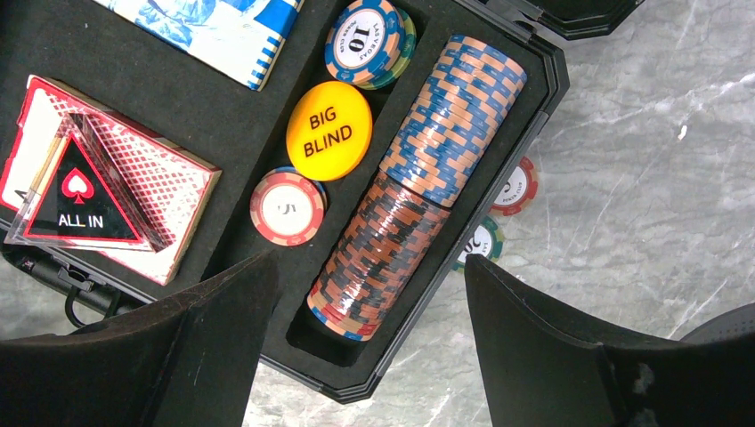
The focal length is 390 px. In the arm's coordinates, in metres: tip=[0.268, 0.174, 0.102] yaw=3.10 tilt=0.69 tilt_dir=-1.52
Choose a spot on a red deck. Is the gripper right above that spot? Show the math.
Red deck: at (182, 187)
Going straight down, the gripper lands at: (376, 242)
Offset right in the image ~ -0.091 m
Offset up in the image ~ 0.023 m
Image right, in the arm's axes = (cos(yaw), sin(yaw)) = (cos(3.10), sin(3.10)) = (-0.999, 0.042)
Image up, in the arm's axes = (-sin(yaw), cos(yaw)) = (-0.042, -0.999)
Move = offset right * image right + offset up * image up = -0.091 * (-0.999, 0.042) + 0.023 * (-0.042, -0.999) = (0.090, -0.027) m
Goal = tip + move = (0.268, 0.174) + (0.090, -0.027) = (0.358, 0.147) m
Length of the move = sqrt(0.090**2 + (-0.027)**2) = 0.094 m
Lined up (within 0.02 m)? 0.094 >= 0.02, so no
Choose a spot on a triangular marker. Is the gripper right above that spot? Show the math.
Triangular marker: at (79, 195)
Going straight down, the gripper lands at: (376, 242)
Offset right in the image ~ -0.135 m
Offset up in the image ~ 0.020 m
Image right, in the arm's axes = (cos(yaw), sin(yaw)) = (cos(3.10), sin(3.10)) = (-0.999, 0.042)
Image up, in the arm's axes = (-sin(yaw), cos(yaw)) = (-0.042, -0.999)
Move = offset right * image right + offset up * image up = -0.135 * (-0.999, 0.042) + 0.020 * (-0.042, -0.999) = (0.134, -0.026) m
Goal = tip + move = (0.268, 0.174) + (0.134, -0.026) = (0.402, 0.148) m
Length of the move = sqrt(0.134**2 + (-0.026)**2) = 0.136 m
Lined up (within 0.02 m)? 0.136 >= 0.02, so no
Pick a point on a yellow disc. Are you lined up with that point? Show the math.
Yellow disc: at (328, 131)
Going straight down, the gripper lands at: (376, 242)
Offset right in the image ~ -0.024 m
Offset up in the image ~ 0.049 m
Image right, in the arm's axes = (cos(yaw), sin(yaw)) = (cos(3.10), sin(3.10)) = (-0.999, 0.042)
Image up, in the arm's axes = (-sin(yaw), cos(yaw)) = (-0.042, -0.999)
Move = offset right * image right + offset up * image up = -0.024 * (-0.999, 0.042) + 0.049 * (-0.042, -0.999) = (0.022, -0.050) m
Goal = tip + move = (0.268, 0.174) + (0.022, -0.050) = (0.290, 0.124) m
Length of the move = sqrt(0.022**2 + (-0.050)**2) = 0.055 m
Lined up (within 0.02 m)? 0.055 >= 0.02, so no
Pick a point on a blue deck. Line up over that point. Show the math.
Blue deck: at (223, 27)
Going straight down, the gripper lands at: (376, 242)
Offset right in the image ~ -0.065 m
Offset up in the image ~ 0.092 m
Image right, in the arm's axes = (cos(yaw), sin(yaw)) = (cos(3.10), sin(3.10)) = (-0.999, 0.042)
Image up, in the arm's axes = (-sin(yaw), cos(yaw)) = (-0.042, -0.999)
Move = offset right * image right + offset up * image up = -0.065 * (-0.999, 0.042) + 0.092 * (-0.042, -0.999) = (0.061, -0.095) m
Goal = tip + move = (0.268, 0.174) + (0.061, -0.095) = (0.329, 0.079) m
Length of the move = sqrt(0.061**2 + (-0.095)**2) = 0.113 m
Lined up before moving (within 0.02 m)? 0.113 >= 0.02, so no
